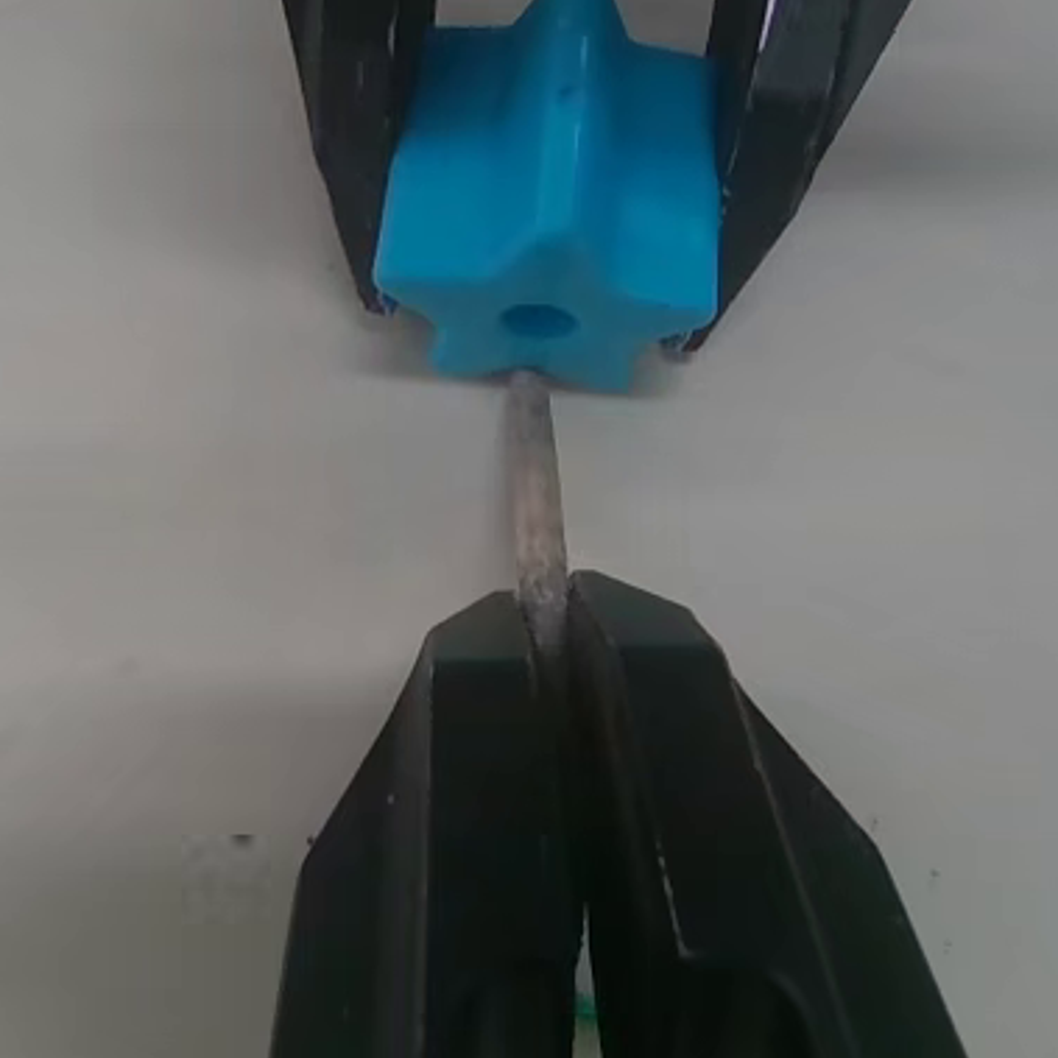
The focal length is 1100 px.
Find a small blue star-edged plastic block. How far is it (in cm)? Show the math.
Pixel: (551, 227)
Edges: (395, 157), (720, 189)
Span in the image = √((720 - 395)² + (189 - 157)²) = 327 px
Physical span ≈ 3.0 cm
Depth = focal length × physical span / span in the image = 1100 × 3.0 / 327 = 10.1 cm
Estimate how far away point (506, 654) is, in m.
0.078
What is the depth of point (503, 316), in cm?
10.3
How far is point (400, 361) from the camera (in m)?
0.116
